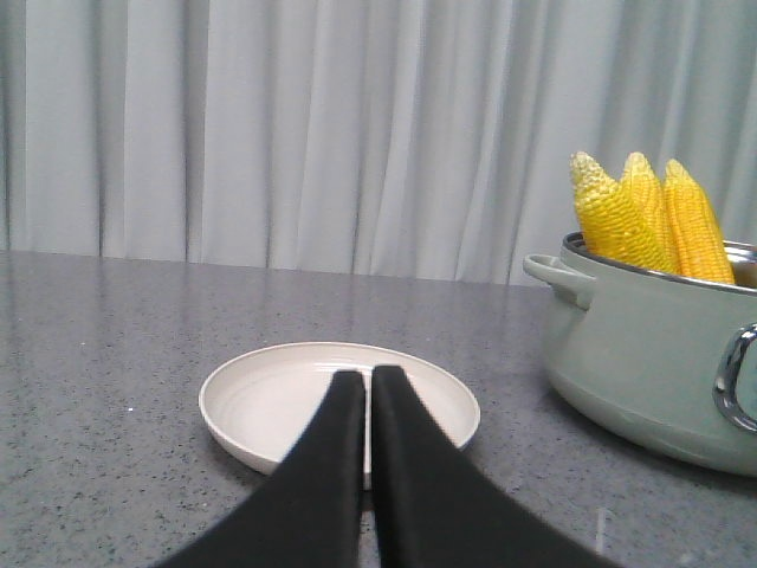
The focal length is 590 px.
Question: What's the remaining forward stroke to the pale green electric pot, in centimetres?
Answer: 23.8

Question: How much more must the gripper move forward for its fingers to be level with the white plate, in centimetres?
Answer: 25.4

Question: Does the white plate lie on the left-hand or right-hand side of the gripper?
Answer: left

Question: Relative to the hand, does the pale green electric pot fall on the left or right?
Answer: right

